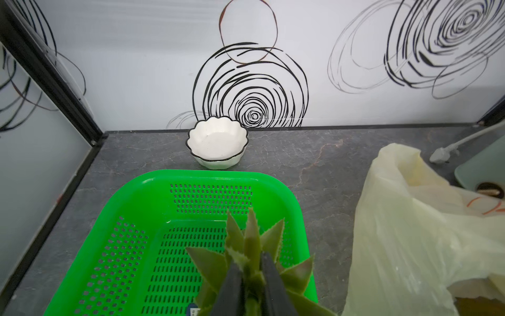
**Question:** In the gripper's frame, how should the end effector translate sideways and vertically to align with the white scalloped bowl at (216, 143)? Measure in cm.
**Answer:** 8.5 cm to the left, then 7.5 cm down.

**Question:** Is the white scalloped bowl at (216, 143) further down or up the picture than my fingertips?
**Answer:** Up.

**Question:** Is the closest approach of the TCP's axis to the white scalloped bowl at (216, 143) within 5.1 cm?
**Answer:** No.

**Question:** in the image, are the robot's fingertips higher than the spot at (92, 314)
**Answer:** Yes.

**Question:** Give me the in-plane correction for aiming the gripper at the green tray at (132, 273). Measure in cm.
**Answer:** 17.1 cm to the left, then 16.3 cm down.

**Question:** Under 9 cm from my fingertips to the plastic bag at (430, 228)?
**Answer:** No.

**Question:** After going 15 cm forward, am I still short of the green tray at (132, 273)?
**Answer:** No.

